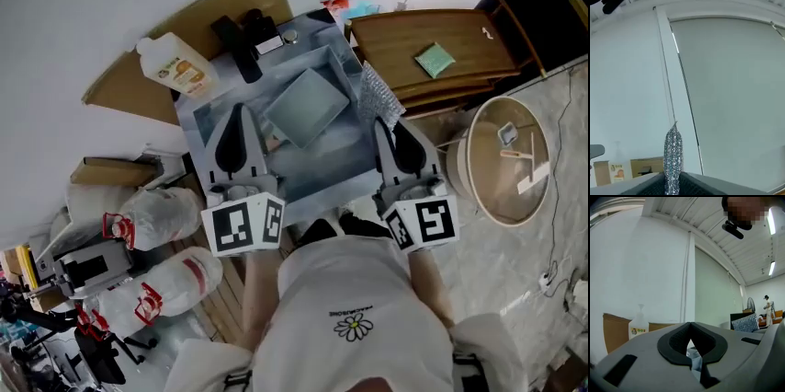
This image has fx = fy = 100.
**Question:** Check: the point at column 681, row 73 nearer than 40 centimetres to camera? True or false?
**Answer:** false

**Question:** Who is nearer to the camera, the scrubber @ column 672, row 155 or the point at column 708, row 82?
**Answer:** the scrubber @ column 672, row 155

**Question:** I'd like the distance from the camera to the point at column 617, row 164.
**Answer:** roughly 31.1 centimetres

**Question:** At what distance from the camera does the point at column 607, row 169 appear?
**Answer:** roughly 38.0 centimetres

